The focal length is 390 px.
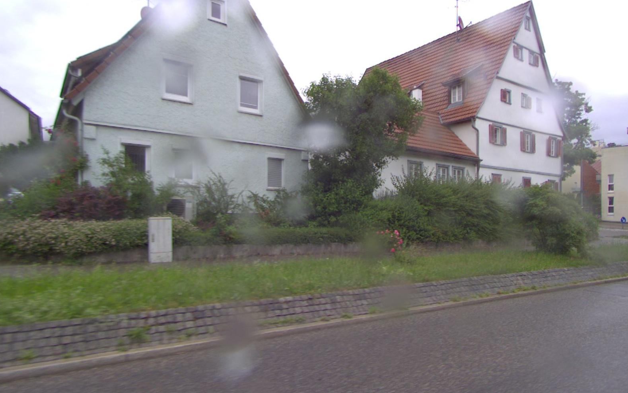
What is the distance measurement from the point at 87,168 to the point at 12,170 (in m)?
2.33

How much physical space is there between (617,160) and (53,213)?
61.2 metres

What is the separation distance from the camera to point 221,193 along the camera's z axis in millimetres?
10641

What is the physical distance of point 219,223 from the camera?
390 inches

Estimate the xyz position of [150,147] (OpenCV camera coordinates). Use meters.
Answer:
(-4.59, -1.33, 10.94)

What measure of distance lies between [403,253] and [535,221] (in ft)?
18.3

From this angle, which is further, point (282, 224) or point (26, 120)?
point (26, 120)

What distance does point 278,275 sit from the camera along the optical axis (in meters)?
6.11

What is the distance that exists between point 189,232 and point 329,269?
13.6ft

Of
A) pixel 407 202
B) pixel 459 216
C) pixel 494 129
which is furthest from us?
pixel 494 129

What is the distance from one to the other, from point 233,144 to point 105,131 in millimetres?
3634

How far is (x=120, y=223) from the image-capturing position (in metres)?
8.51

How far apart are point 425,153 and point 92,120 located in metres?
13.5

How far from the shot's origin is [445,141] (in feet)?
63.5

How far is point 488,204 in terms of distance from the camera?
15431mm

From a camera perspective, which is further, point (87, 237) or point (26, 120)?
point (26, 120)

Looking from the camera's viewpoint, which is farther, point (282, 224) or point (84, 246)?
point (282, 224)

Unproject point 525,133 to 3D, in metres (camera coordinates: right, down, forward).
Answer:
(12.40, -3.55, 23.38)

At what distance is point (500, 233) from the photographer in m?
15.5

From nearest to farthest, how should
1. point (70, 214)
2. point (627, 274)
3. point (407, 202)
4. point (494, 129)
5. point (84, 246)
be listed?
point (84, 246) < point (70, 214) < point (627, 274) < point (407, 202) < point (494, 129)

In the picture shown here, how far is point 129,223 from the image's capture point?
28.3 feet

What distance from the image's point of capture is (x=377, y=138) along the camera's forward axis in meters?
13.5

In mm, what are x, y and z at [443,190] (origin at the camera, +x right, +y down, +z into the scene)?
(4678, -203, 14283)
